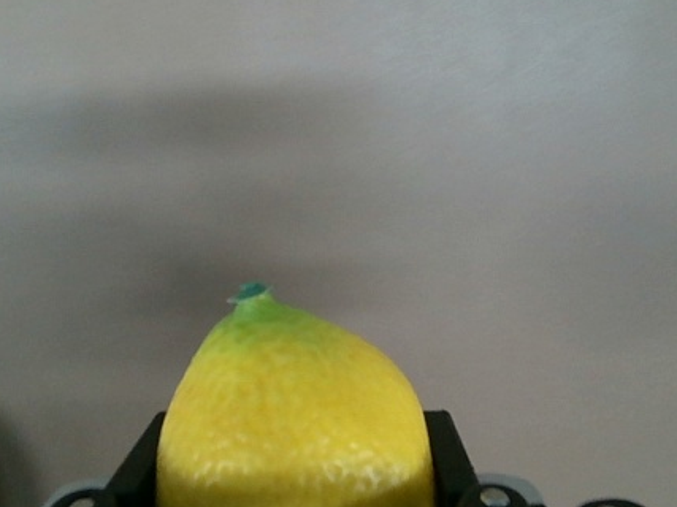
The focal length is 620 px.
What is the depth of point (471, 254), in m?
0.330
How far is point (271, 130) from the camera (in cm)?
31.7
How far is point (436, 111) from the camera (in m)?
0.315
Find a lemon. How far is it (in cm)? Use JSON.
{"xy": [297, 465], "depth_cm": 11.1}
